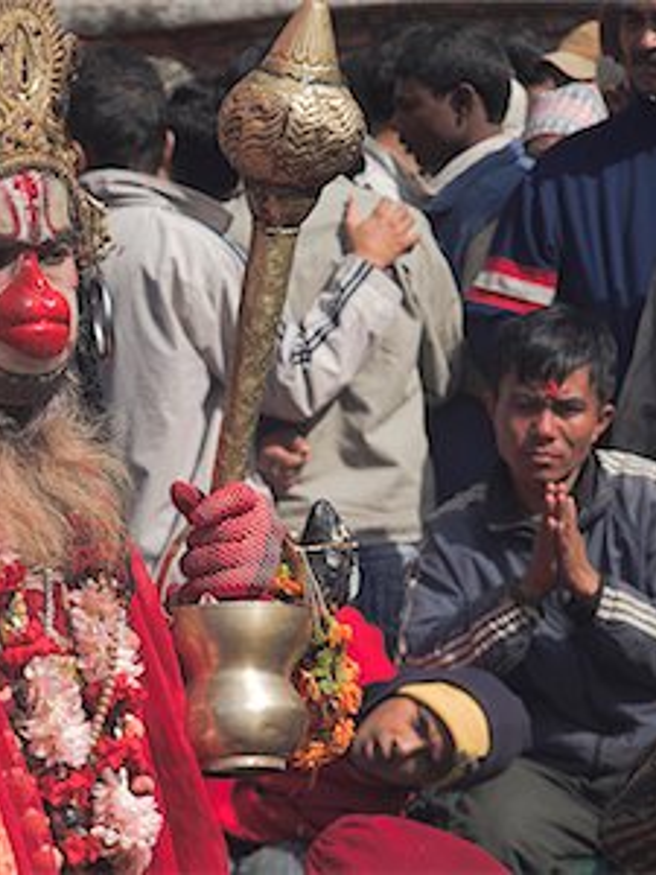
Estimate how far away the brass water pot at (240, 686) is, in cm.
412.1
